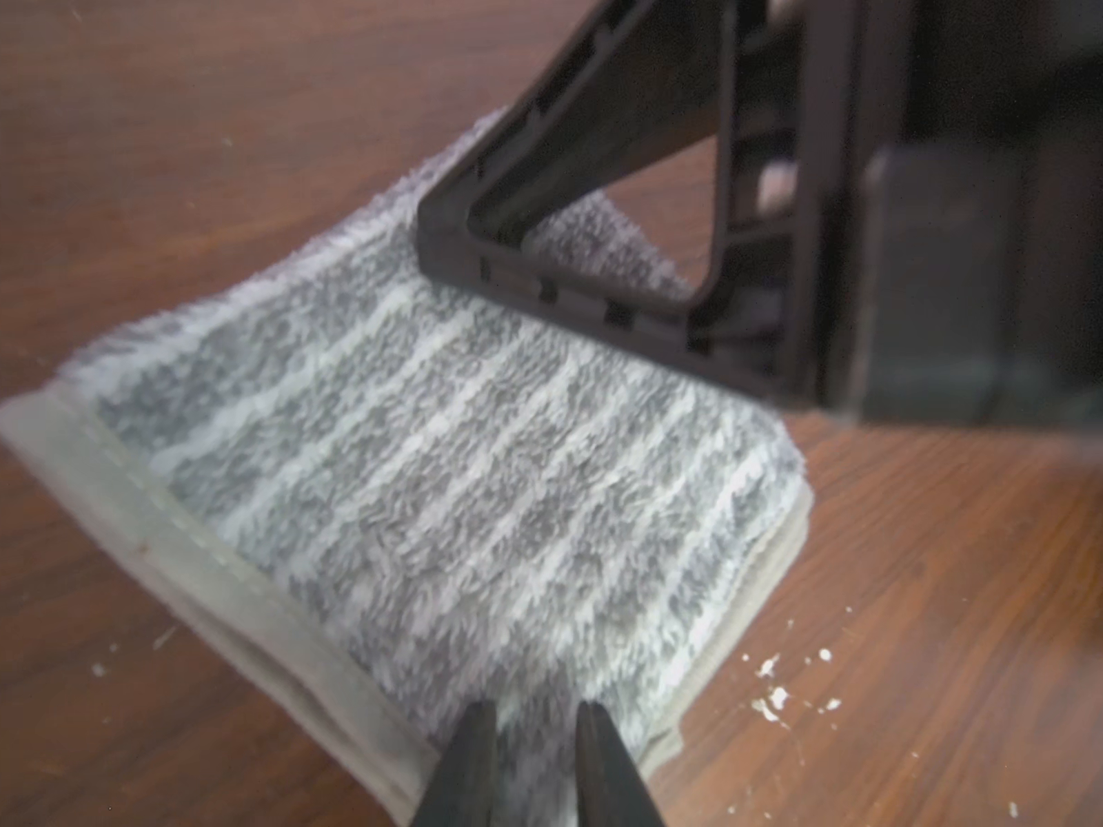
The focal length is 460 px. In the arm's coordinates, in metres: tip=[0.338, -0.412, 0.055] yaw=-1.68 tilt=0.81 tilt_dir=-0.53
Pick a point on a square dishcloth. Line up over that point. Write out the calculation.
Square dishcloth: at (428, 466)
Where the gripper would land: (514, 679)
Offset right in the image ≈ -0.021 m
Offset up in the image ≈ 0.044 m
Image right, in the arm's axes = (cos(yaw), sin(yaw)) = (cos(-1.68), sin(-1.68)) = (-0.109, -0.994)
Image up, in the arm's axes = (-sin(yaw), cos(yaw)) = (0.994, -0.109)
Move = offset right × image right + offset up × image up = -0.021 × (-0.109, -0.994) + 0.044 × (0.994, -0.109) = (0.046, 0.016) m
New position = tip + move = (0.338, -0.412) + (0.046, 0.016) = (0.384, -0.396) m
Distance to move = √(0.046² + 0.016²) = 0.049 m
Already lined up (within 0.02 m)? 0.049 ≥ 0.02, so no
